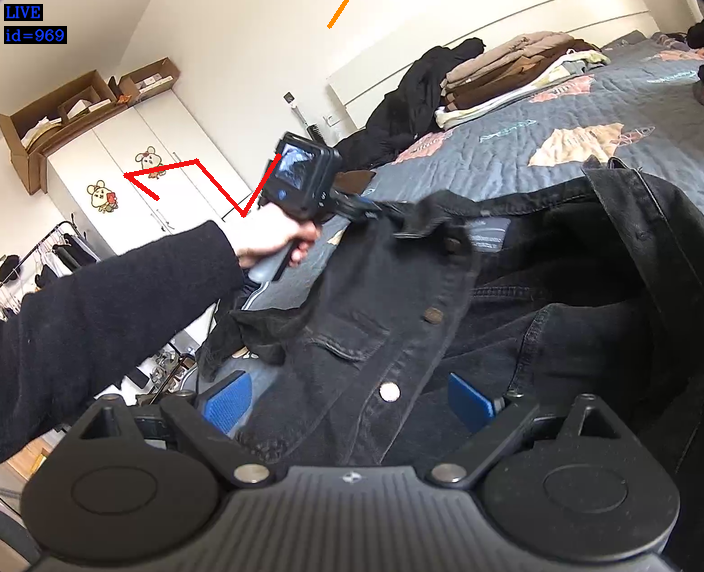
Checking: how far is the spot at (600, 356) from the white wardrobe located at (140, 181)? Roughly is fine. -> roughly 8 ft
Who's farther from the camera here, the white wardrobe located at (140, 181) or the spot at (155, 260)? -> The white wardrobe located at (140, 181) is farther.
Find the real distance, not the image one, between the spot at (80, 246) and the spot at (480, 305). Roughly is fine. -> 7 ft
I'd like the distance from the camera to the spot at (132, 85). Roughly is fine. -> Roughly 5 ft.
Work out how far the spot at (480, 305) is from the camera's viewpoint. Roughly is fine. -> Close to 1 ft.
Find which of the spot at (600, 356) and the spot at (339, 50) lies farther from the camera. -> It's the spot at (339, 50).
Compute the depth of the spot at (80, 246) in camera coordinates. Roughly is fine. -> 5 ft, roughly.
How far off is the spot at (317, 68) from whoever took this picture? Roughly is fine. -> It's 5 ft away.
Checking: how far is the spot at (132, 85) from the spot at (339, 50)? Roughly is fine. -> 5 ft
